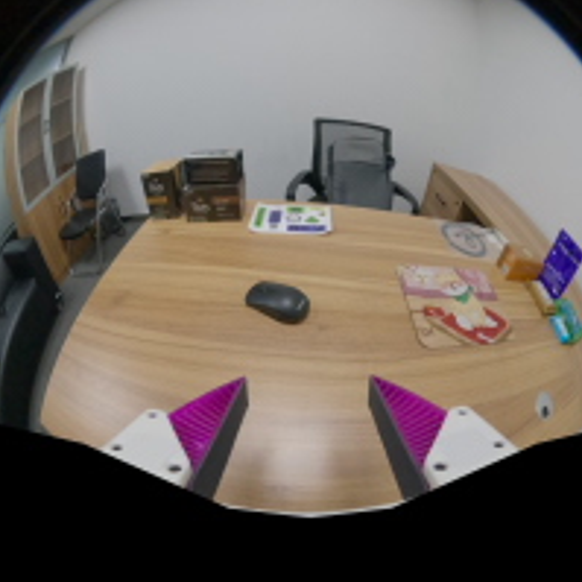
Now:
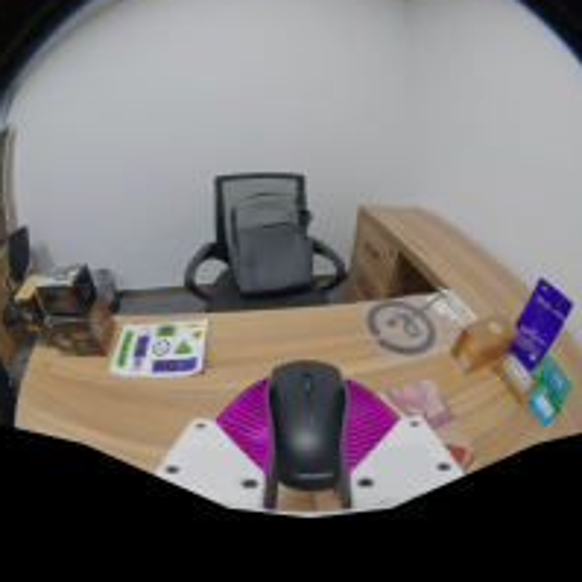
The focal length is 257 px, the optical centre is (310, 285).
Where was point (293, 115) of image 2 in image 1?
[381, 79]
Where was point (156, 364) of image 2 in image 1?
[290, 226]
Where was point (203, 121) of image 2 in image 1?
[300, 72]
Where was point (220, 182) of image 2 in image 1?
[319, 123]
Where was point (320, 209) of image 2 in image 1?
[397, 161]
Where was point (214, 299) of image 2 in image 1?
hidden
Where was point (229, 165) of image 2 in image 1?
[322, 112]
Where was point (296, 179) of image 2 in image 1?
[383, 131]
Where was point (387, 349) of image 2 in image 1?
[454, 248]
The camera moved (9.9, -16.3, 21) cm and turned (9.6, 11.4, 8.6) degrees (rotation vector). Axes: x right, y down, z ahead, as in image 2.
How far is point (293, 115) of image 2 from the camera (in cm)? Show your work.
In image 1: (381, 79)
Lens distortion: too large to triangulate
Depth ≈ 119.7 cm
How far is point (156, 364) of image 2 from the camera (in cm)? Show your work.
In image 1: (290, 226)
Lens distortion: too large to triangulate
Depth ≈ 38.2 cm
